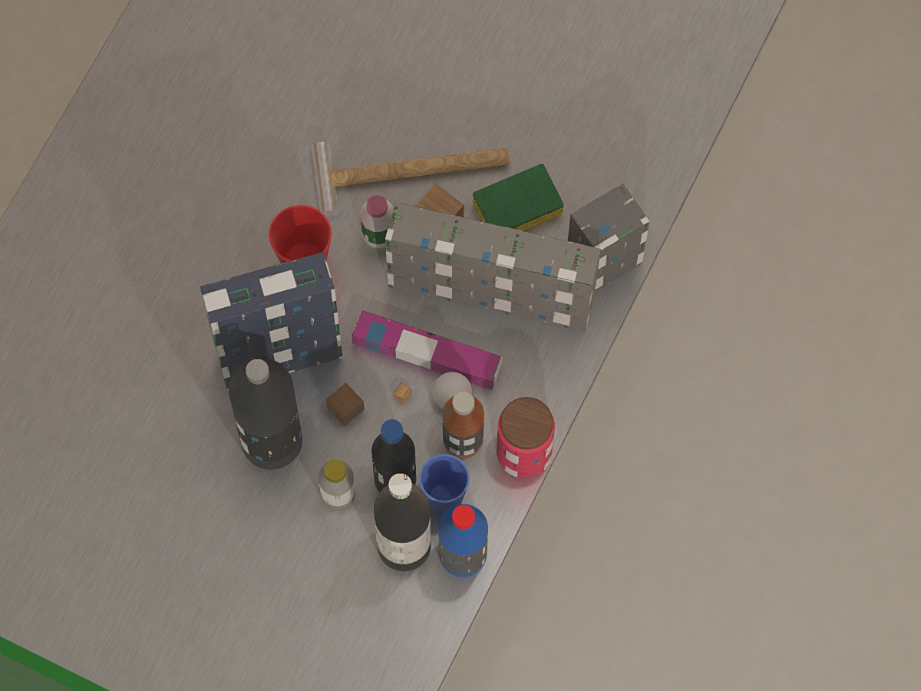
How far back from the lens is the block at 402,393? Roughly is fine. Tell me briefly.
4.0 m, roughly.
Checking: how far is the hammer at 391,170 from my camera right now? Roughly is fine. Tell me briefly.
Roughly 4.1 m.
how far pixel 871,63 from the block at 402,393
Roughly is fine. Tell me briefly.
Close to 1.4 m.
Depth difference? pixel 917,556 vs. the bottle at 463,425. Roughly is fine. Tell me briefly.
Roughly 0.8 m farther from the camera.
Distance between the bottle at 463,425 and the hammer at 391,170 please
Roughly is fine. Tell me briefly.
approx 0.5 m
What's the distance to the ball at 450,387 from the camera position? Roughly is fine. Tell me briefly.
Maybe 3.9 m.
Checking: how far is pixel 552,493 from my camera right now? Roughly is fine. Tell me briefly.
4.6 m or so.
camera to pixel 871,63 distance pls
Roughly is fine. Tell me briefly.
I'd say 4.9 m.
